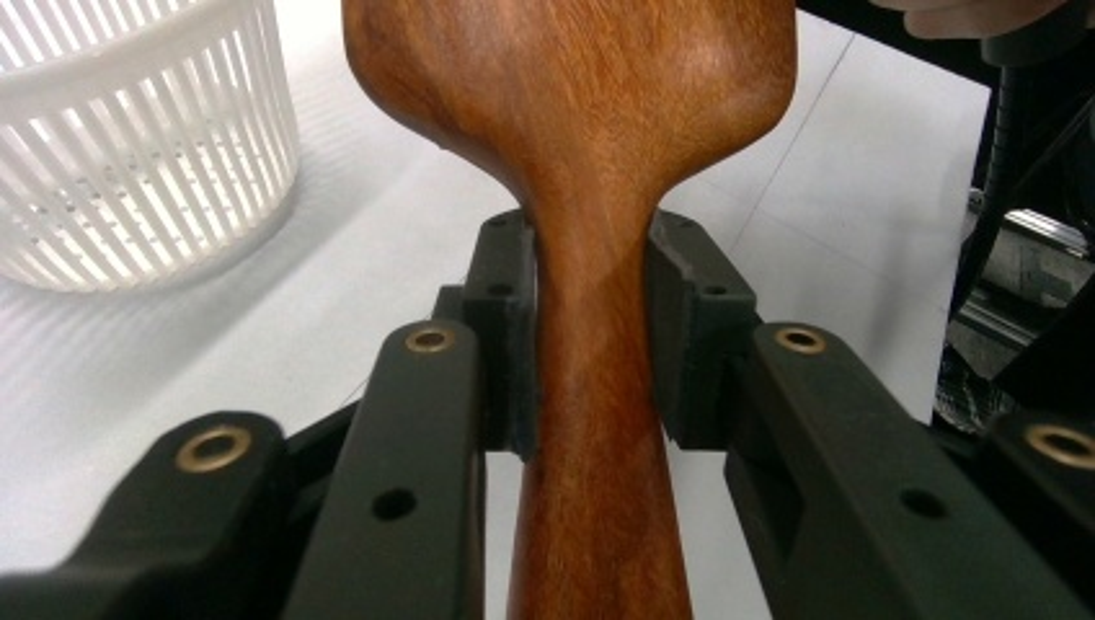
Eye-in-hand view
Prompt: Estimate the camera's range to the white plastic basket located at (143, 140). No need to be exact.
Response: 17 centimetres

